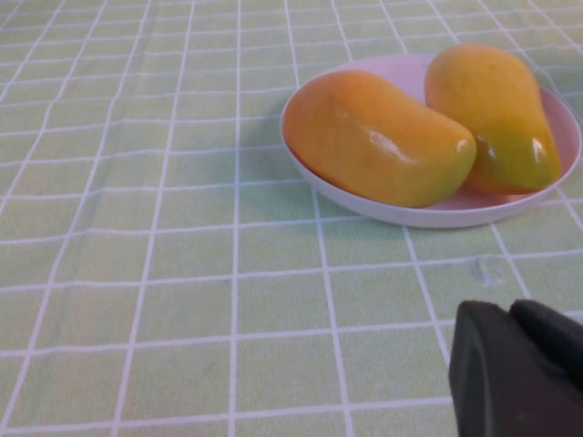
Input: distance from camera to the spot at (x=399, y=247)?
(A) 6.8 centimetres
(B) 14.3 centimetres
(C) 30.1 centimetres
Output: (C)
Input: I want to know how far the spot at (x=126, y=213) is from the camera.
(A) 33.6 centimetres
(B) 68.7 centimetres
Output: (A)
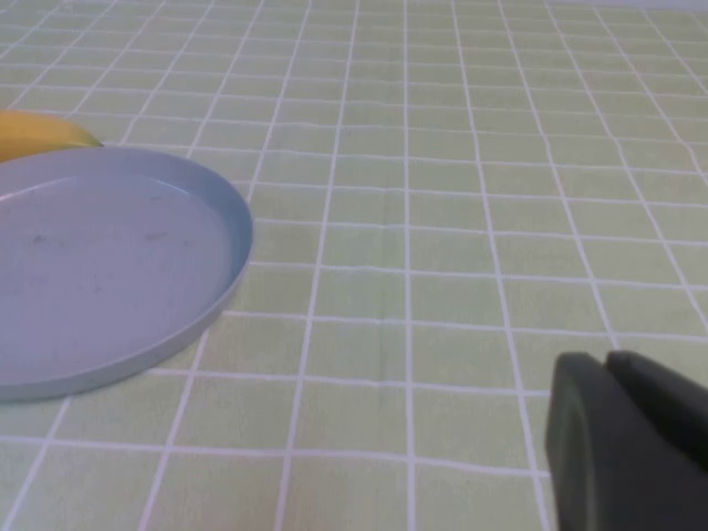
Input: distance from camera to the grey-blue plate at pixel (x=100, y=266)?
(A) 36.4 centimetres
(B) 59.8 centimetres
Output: (A)
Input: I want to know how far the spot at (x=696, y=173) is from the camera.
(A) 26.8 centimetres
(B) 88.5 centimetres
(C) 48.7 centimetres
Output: (C)
